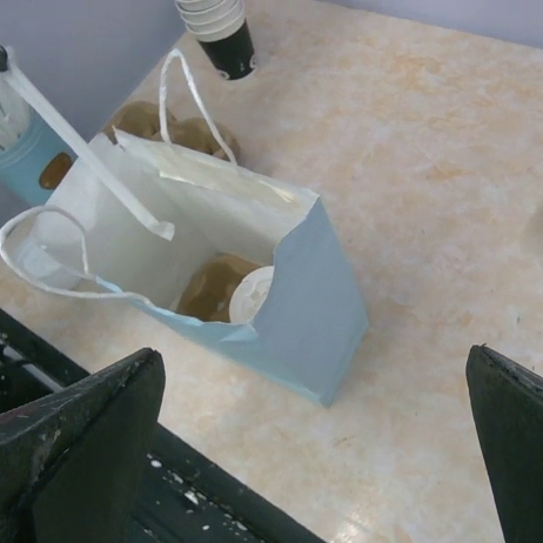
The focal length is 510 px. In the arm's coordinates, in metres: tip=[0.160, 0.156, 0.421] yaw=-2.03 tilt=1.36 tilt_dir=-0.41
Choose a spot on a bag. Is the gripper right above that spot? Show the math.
Bag: at (212, 210)
Spot straight below the gripper: (403, 497)
Gap right in the image ~ -0.160 m
Gap up in the image ~ 0.250 m
Image right, in the arm's axes = (cos(yaw), sin(yaw)) = (cos(-2.03), sin(-2.03)) = (-0.443, -0.896)
Image up, in the arm's axes = (-sin(yaw), cos(yaw)) = (0.896, -0.443)
Move = gap right * image right + gap up * image up = -0.160 * (-0.443, -0.896) + 0.250 * (0.896, -0.443) = (0.295, 0.033) m
Target = tip + move = (0.160, 0.156) + (0.295, 0.033) = (0.455, 0.189) m
Length of the move = sqrt(0.295**2 + 0.033**2) = 0.297 m
Lined up (within 0.02 m)? 0.297 >= 0.02, so no
